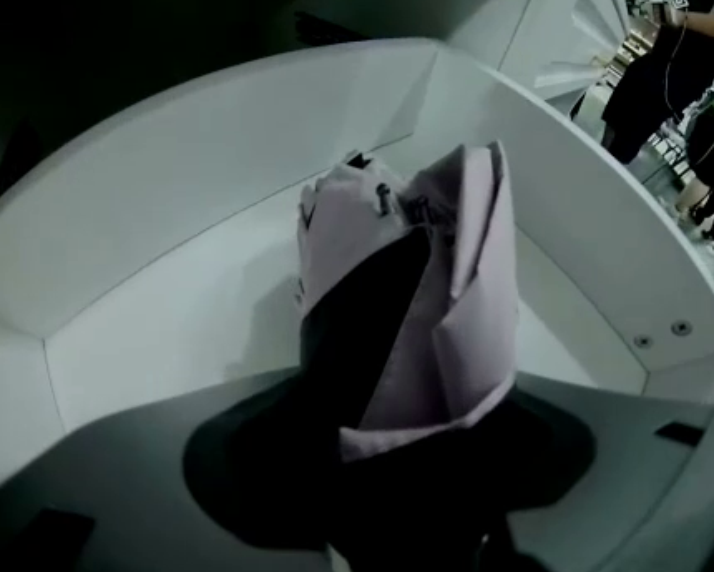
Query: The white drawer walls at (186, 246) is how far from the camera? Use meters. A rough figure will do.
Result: 0.15
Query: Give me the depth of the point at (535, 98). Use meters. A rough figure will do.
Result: 0.11
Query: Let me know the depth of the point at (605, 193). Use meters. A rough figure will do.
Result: 0.10
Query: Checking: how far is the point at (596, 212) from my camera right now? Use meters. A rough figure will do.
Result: 0.11
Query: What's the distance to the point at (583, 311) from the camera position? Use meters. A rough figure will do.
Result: 0.15
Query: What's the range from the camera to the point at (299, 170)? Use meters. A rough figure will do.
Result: 0.16
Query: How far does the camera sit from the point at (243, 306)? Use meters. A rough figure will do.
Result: 0.14
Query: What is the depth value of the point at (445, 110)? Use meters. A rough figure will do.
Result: 0.16
